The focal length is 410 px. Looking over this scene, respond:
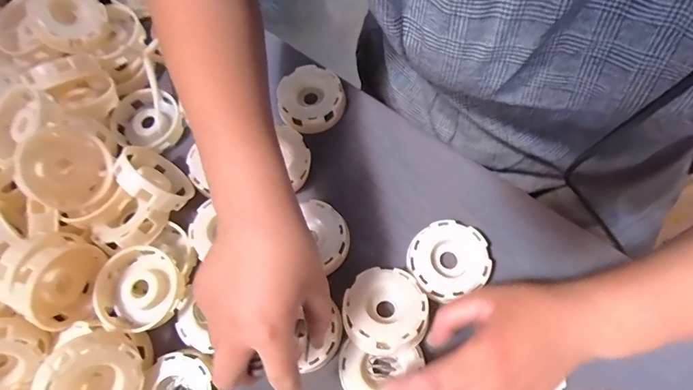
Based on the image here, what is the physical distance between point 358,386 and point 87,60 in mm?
392

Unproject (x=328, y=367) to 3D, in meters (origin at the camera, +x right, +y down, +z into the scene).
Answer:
(-0.015, 0.139, 0.333)

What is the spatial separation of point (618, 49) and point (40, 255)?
1.323 feet

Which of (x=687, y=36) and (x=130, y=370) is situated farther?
(x=130, y=370)

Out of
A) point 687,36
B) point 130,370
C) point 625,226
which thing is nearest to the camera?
point 687,36

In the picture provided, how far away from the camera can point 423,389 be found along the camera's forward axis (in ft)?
0.826

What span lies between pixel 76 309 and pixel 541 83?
400 mm

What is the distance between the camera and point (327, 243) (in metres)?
0.350

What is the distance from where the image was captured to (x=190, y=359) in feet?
1.077

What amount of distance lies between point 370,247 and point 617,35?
0.234 m

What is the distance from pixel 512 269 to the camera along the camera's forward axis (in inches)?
13.85

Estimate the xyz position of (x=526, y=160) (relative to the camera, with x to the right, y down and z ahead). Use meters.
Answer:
(0.182, -0.035, 0.415)

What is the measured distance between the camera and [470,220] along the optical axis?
366 mm

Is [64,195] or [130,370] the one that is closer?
[130,370]

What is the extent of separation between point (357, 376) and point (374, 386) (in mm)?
15

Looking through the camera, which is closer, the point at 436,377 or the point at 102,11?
the point at 436,377

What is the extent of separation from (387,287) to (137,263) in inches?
8.50

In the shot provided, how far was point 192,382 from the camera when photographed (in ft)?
1.065

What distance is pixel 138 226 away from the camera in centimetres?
35.1

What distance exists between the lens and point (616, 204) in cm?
42.8

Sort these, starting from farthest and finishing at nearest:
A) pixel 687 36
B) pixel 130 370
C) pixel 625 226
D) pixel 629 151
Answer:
pixel 625 226 > pixel 629 151 > pixel 130 370 > pixel 687 36

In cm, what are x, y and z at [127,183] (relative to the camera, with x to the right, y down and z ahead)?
(-17.9, -0.9, 33.6)

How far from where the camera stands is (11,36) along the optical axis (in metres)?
0.454
